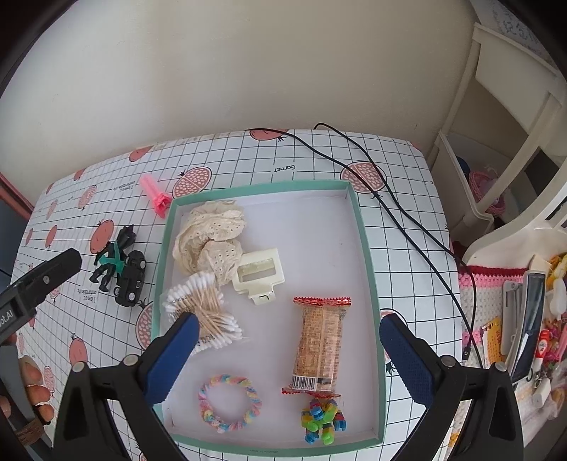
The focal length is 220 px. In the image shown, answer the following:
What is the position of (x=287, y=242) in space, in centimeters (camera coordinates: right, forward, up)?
(0.1, 24.9, 0.9)

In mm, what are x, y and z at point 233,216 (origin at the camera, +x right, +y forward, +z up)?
(-57, 224, 36)

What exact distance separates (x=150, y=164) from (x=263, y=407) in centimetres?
44.0

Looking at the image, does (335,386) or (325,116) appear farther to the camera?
(325,116)

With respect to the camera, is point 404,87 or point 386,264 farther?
point 404,87

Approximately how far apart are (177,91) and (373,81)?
38.7cm

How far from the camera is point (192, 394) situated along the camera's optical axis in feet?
0.60

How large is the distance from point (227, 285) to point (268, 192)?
0.12 m

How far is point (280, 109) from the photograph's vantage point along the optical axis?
0.37m

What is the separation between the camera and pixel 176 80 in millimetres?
294

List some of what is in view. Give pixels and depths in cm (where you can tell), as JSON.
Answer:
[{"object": "shallow rectangular tray", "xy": [360, 234], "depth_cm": 22.7}, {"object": "twisted pastel bracelet", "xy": [230, 403]}, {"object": "crinkly wrapped biscuit bar", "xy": [319, 340], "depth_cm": 18.2}]

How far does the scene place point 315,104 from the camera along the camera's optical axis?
35.1 centimetres

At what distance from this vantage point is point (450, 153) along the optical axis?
0.953 feet

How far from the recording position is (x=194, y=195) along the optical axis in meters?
0.25

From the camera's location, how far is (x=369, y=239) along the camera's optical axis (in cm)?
24.6

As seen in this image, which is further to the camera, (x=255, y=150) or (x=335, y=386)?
(x=255, y=150)

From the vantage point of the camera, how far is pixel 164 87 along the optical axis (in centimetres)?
30.4

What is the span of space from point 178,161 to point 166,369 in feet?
1.21
